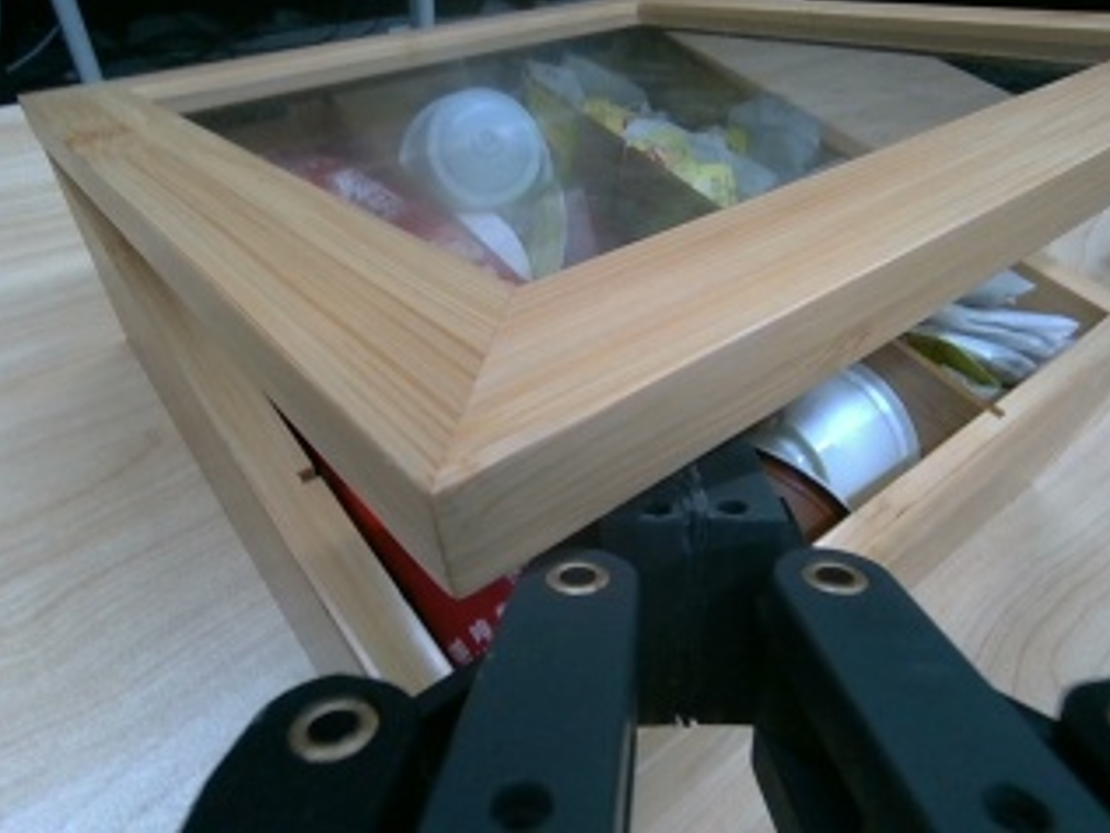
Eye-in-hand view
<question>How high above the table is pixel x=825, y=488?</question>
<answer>roughly 5 cm</answer>
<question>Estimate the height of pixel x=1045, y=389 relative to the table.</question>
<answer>roughly 7 cm</answer>
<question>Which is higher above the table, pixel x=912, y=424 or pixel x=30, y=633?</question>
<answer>pixel x=912, y=424</answer>
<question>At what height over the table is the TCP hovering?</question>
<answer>roughly 11 cm</answer>
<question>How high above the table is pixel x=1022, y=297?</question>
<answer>roughly 7 cm</answer>
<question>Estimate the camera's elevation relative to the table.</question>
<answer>roughly 20 cm</answer>
